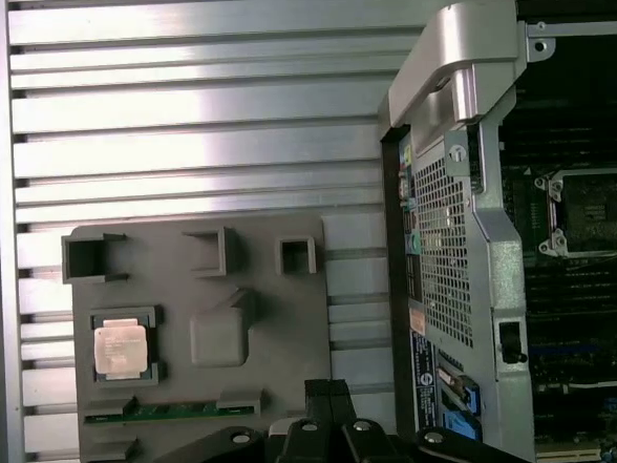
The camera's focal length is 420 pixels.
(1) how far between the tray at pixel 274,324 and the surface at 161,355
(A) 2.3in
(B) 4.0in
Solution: (B) 4.0in
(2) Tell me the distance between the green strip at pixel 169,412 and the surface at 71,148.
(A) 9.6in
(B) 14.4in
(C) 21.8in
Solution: (A) 9.6in
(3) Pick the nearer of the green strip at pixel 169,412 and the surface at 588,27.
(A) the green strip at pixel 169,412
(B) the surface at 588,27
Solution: (B) the surface at 588,27
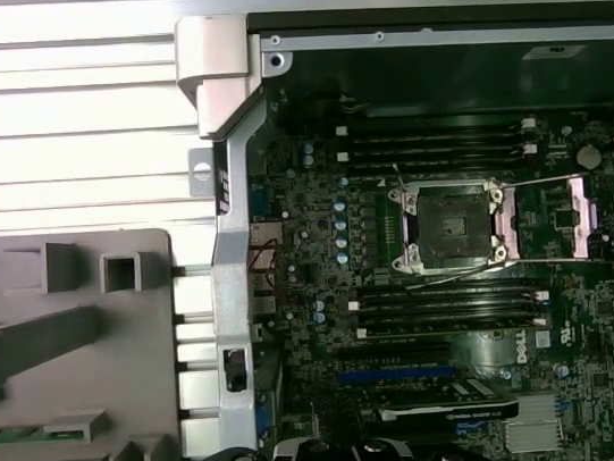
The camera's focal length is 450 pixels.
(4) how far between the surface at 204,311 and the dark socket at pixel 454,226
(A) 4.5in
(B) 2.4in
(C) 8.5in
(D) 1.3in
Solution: (C) 8.5in
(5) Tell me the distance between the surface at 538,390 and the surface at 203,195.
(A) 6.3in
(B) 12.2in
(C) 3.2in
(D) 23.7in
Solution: (B) 12.2in
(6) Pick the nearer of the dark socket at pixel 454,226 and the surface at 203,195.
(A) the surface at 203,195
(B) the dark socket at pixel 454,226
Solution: (A) the surface at 203,195
